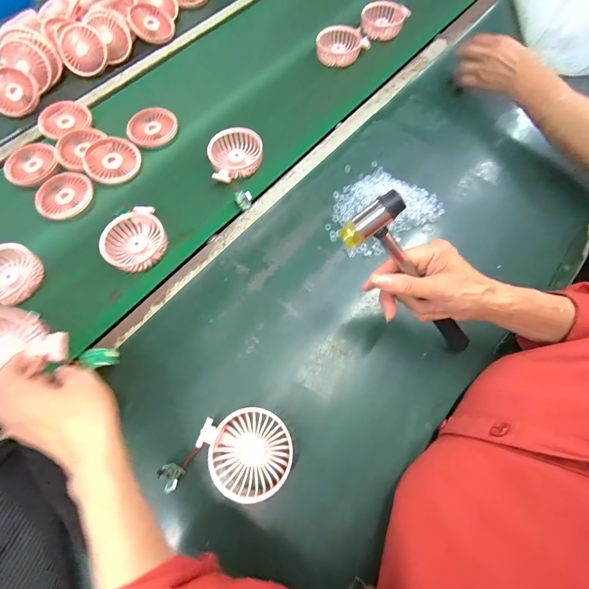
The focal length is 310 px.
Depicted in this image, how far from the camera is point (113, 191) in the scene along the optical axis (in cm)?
51.7

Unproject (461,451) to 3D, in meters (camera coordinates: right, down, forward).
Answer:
(0.149, 0.141, 0.276)

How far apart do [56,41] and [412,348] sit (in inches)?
33.80

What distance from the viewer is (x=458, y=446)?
0.284 metres

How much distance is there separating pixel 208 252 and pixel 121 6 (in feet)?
2.036

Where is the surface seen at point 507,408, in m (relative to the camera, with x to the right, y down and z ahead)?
(0.188, 0.100, 0.271)

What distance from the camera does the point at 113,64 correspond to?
62.6cm

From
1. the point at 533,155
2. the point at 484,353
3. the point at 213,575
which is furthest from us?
the point at 533,155

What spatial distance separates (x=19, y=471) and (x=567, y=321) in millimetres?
581

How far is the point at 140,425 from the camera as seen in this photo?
1.204ft

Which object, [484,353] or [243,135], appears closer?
[484,353]

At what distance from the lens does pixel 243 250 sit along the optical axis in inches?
18.18

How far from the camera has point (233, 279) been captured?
0.443 metres

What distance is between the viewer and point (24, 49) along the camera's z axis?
563mm

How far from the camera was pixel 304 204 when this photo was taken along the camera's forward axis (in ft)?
1.607

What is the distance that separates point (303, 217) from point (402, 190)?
16.6 centimetres

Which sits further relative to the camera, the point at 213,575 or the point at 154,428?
the point at 154,428

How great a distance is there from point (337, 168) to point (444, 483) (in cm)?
46.3

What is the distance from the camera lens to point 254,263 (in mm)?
453

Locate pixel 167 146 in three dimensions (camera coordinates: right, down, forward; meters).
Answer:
(-0.231, -0.269, 0.560)

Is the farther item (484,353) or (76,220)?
(76,220)

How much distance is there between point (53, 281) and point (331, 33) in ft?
2.276

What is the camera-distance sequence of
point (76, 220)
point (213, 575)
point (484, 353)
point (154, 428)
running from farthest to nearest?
point (76, 220)
point (484, 353)
point (154, 428)
point (213, 575)
